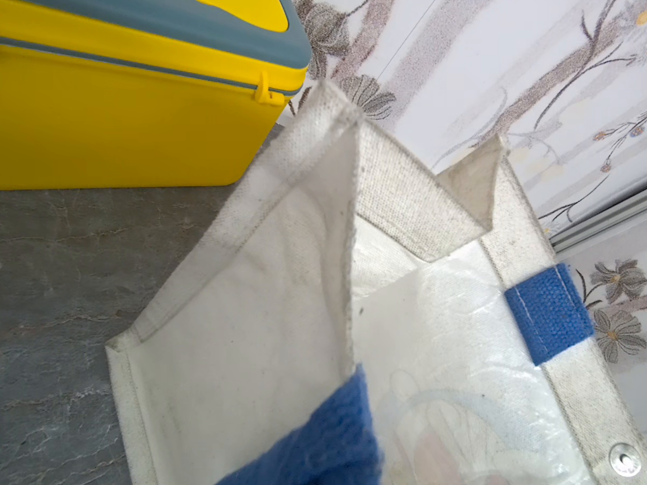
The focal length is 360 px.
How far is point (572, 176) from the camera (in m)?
0.700
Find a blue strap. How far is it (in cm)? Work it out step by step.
Location: (545, 303)
Edge pixels: (519, 327), (581, 300)
Size in the image = sqrt((581 - 519)^2 + (327 - 300)^2) = 68 px
Real size: about 3.6 cm
Depth = focal length * real size / size in the image = 360 * 3.6 / 68 = 19.1 cm
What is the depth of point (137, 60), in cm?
18.2
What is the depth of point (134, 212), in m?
0.260
